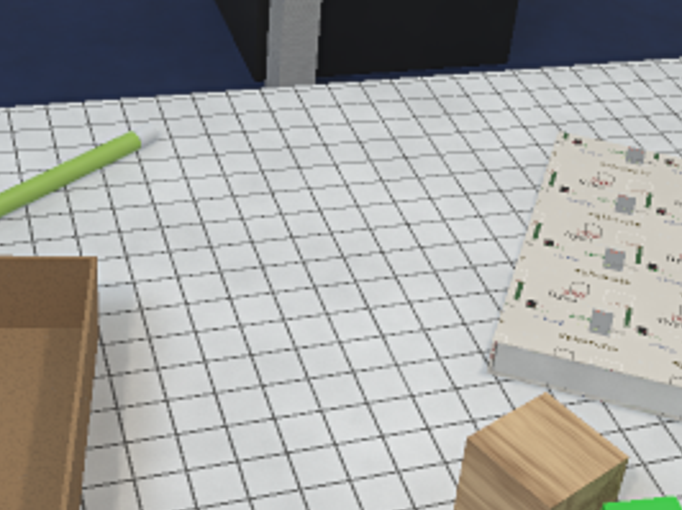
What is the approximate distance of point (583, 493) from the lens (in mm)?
484

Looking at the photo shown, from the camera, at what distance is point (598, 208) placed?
0.678 meters

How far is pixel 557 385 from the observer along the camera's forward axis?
591 mm

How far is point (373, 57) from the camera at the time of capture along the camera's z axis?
2045 millimetres

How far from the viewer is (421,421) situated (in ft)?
1.862

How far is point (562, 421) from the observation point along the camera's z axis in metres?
0.509

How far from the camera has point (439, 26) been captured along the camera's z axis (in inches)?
80.57

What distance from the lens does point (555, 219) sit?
667 millimetres
